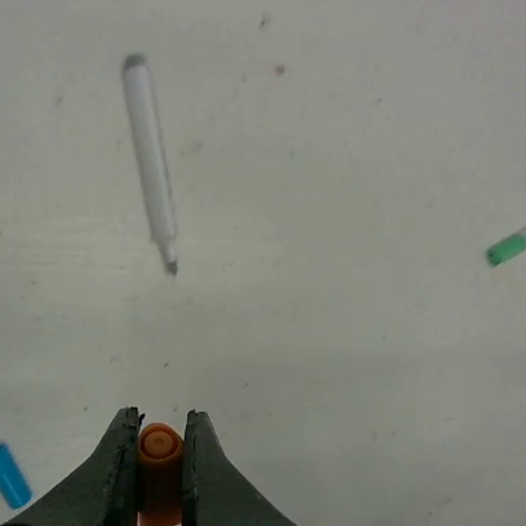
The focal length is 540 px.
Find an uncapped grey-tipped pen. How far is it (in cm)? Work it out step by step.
Location: (152, 159)
Edges: (132, 55), (172, 275)
Apparent size = √((172 − 132)² + (275 − 55)²) = 224 px
Actual size ≈ 11.5 cm
Depth = focal length × actual size / apparent size = 540 × 11.5 / 224 = 27.7 cm
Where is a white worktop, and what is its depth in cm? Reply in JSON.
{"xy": [333, 103], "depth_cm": 32.1}
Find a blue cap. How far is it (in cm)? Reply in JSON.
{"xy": [7, 475], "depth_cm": 25.9}
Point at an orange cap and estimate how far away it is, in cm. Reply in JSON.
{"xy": [160, 468], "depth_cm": 12.5}
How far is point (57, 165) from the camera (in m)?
0.27
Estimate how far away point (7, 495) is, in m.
0.26
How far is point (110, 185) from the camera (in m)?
0.28
